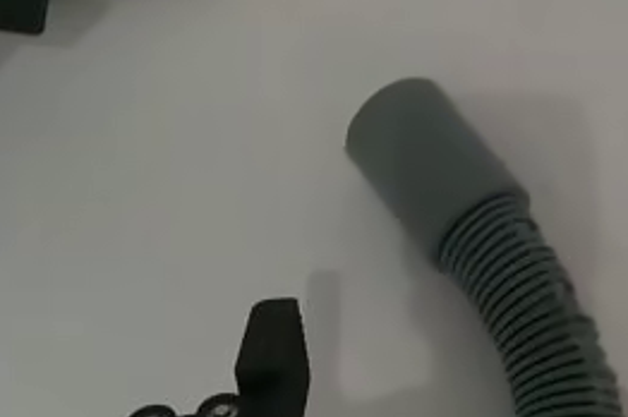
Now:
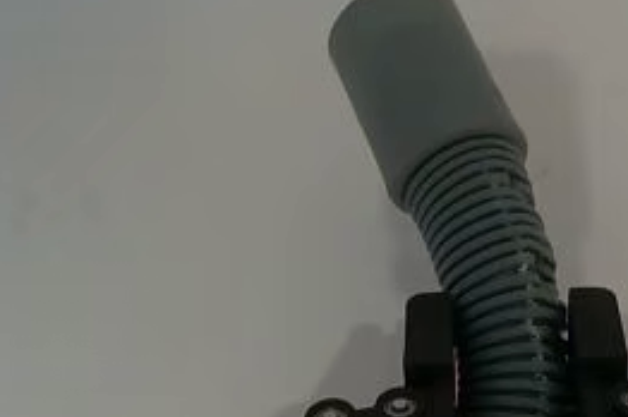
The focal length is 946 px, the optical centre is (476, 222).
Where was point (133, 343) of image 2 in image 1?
[132, 401]
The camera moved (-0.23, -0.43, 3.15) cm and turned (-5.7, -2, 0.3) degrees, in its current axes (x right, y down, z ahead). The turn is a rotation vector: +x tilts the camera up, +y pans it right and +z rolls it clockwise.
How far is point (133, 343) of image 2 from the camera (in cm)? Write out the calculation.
Same point in image 1: (132, 401)
Lens distortion: small
With the camera's turn undone = (132, 401) rotated by (5.7, 2, -0.3) degrees = (174, 305)
Shift in x = 174 - 133 = 41 px
Pixels from centre = 174 - 476 = -302 px
Depth = (focal length * move right - pixels from centre * move ahead) / shift = (946 * (-0.23) - (-302) * 3.15) / 41 = (-217.58 - (-951.3)) / 41 = 733.72 / 41 = 17.9 cm
